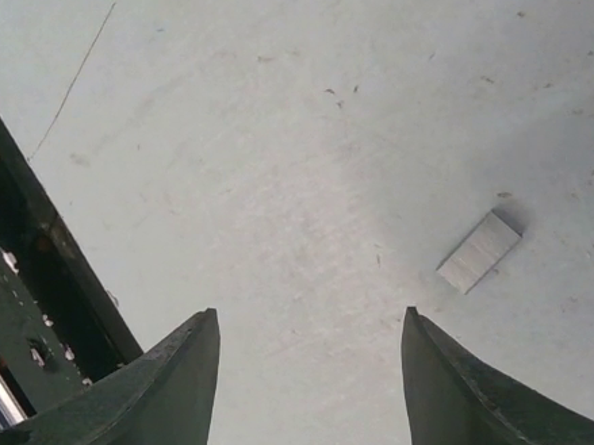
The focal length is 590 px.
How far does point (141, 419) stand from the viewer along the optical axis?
8.1cm

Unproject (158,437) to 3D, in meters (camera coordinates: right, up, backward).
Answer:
(-0.021, -0.033, -0.089)

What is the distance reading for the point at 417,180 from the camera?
19.1cm

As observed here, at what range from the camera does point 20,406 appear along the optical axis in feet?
0.914

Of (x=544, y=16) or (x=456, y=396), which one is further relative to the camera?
(x=544, y=16)

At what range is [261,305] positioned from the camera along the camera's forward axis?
8.73 inches

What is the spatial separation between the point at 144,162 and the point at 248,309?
68 millimetres

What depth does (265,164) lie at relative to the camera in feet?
0.684

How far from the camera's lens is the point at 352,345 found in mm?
212

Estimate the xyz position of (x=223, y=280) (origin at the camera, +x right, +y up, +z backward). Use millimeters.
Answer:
(-28, -23, -225)

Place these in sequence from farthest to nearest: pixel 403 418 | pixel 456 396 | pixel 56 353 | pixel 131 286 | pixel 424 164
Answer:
pixel 56 353 > pixel 131 286 > pixel 403 418 > pixel 424 164 > pixel 456 396

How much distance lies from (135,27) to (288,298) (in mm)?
112

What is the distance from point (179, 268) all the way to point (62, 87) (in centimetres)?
8.3

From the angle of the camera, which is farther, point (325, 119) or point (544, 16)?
point (325, 119)

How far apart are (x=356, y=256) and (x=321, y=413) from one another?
0.066 meters

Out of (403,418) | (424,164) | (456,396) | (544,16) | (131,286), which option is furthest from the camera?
(131,286)

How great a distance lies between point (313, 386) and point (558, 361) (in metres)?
0.089

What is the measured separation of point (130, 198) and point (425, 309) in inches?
4.76

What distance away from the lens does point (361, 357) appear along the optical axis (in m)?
0.212

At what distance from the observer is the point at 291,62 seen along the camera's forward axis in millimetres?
198

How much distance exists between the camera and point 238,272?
222 mm

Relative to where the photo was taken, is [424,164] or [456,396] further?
[424,164]

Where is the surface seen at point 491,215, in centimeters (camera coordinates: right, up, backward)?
(6.1, 0.2, -18.1)
